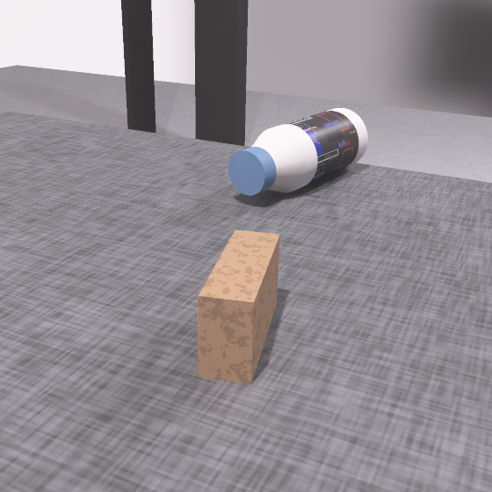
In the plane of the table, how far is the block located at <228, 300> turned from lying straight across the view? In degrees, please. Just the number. 79
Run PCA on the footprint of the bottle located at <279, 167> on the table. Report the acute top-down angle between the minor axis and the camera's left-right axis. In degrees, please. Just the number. 37
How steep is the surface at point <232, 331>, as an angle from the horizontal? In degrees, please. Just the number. 90
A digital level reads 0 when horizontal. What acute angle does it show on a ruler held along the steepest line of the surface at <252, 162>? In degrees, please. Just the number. 90
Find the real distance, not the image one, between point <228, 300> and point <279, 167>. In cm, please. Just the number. 20
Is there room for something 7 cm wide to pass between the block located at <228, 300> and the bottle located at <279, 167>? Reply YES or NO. YES
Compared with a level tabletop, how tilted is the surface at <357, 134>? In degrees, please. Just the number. 68
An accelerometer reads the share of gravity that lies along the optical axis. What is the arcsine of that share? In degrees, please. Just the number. 24
